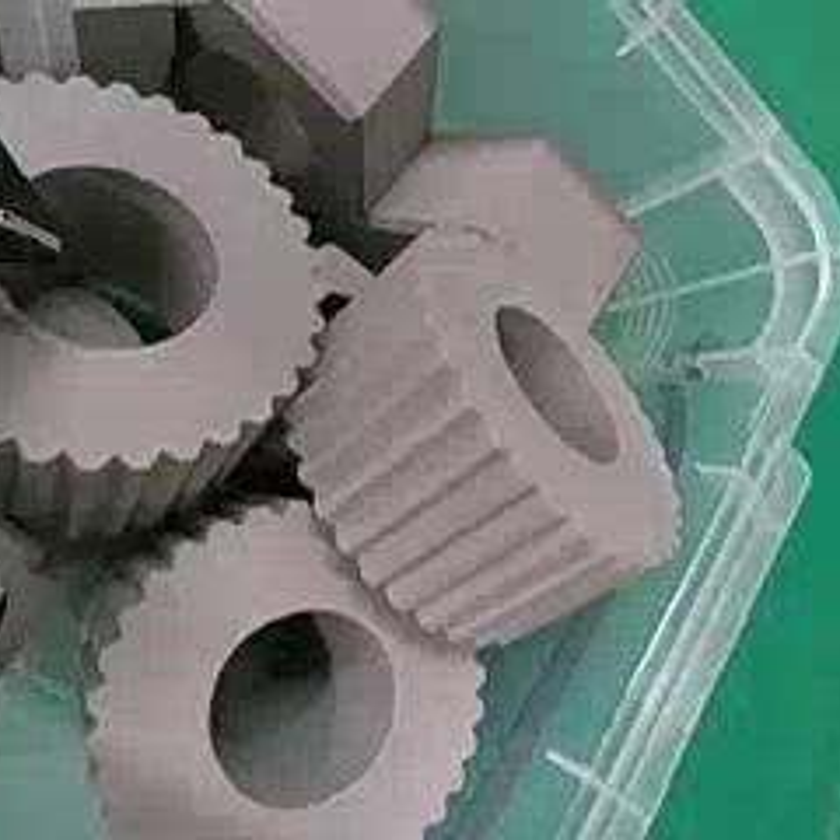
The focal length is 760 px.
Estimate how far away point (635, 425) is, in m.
0.211
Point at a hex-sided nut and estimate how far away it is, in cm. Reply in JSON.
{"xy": [309, 75], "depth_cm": 21.6}
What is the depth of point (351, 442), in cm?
17.7
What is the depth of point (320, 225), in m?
0.285
